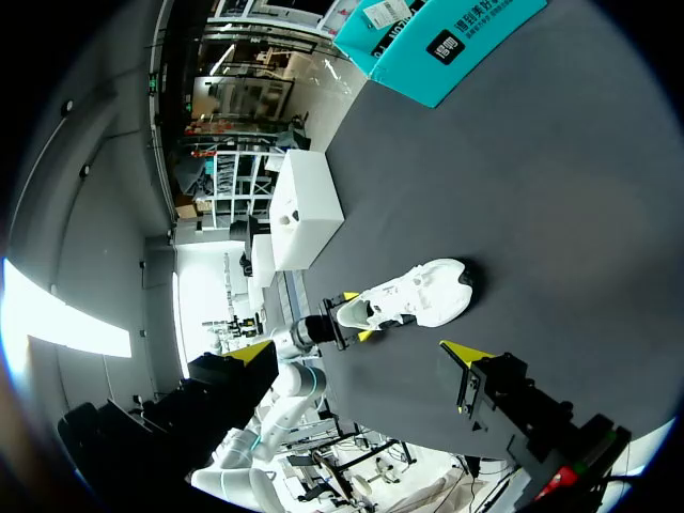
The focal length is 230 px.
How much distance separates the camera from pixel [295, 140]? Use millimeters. ~2943 millimeters
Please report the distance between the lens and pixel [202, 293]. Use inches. ~153.4 inches
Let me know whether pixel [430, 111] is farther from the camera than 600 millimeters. no
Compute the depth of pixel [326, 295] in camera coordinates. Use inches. ~31.9 inches
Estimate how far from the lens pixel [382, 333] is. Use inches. ~21.4 inches
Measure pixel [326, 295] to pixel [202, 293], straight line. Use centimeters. ~446.1 centimeters
